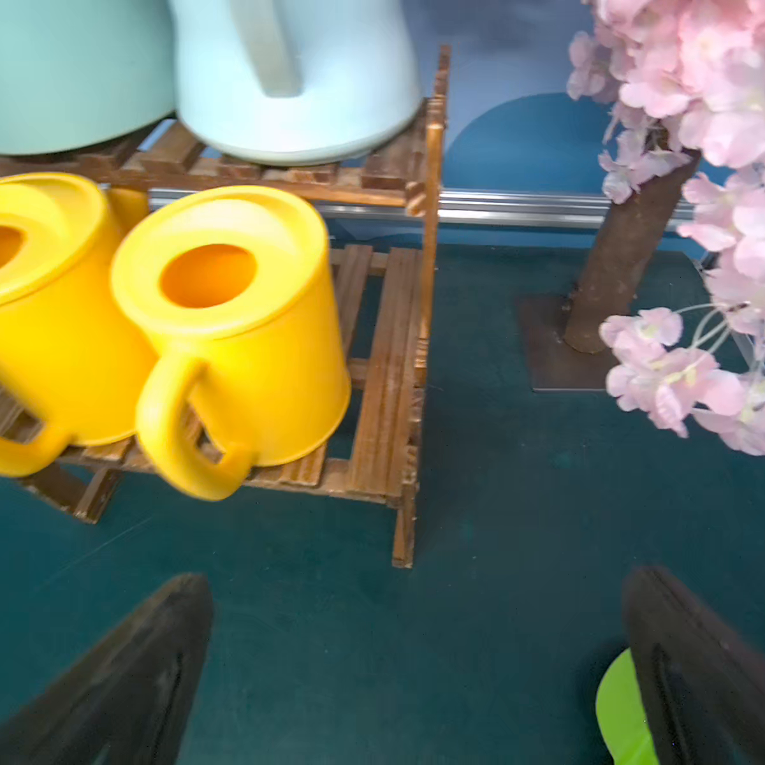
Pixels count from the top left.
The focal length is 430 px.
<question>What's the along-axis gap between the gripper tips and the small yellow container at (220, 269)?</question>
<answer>Roughly 143 mm.</answer>
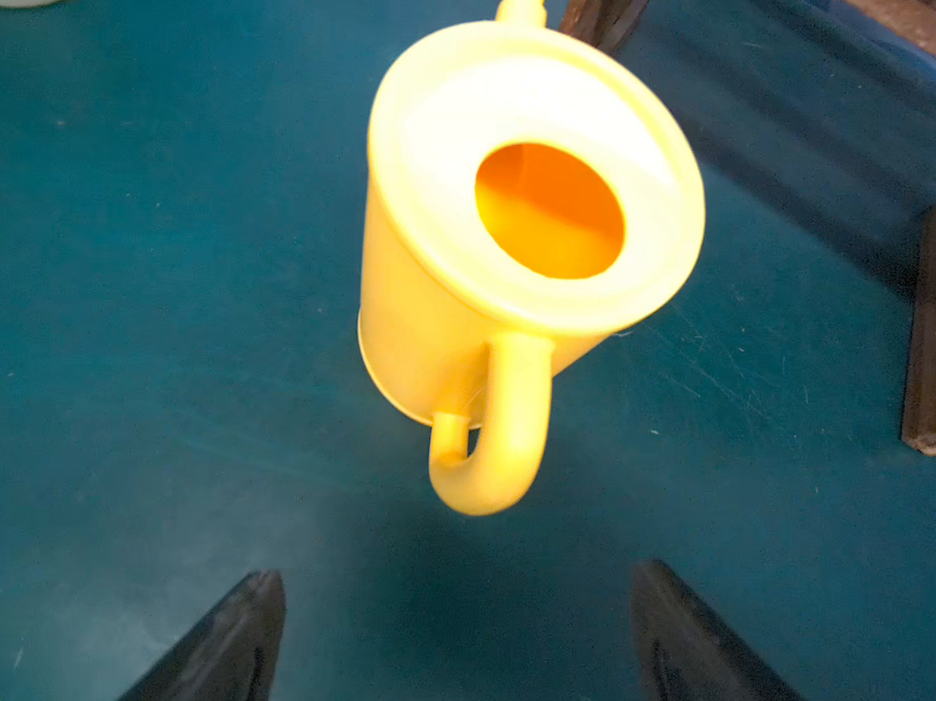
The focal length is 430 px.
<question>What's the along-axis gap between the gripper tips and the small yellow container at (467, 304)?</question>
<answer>Roughly 41 mm.</answer>
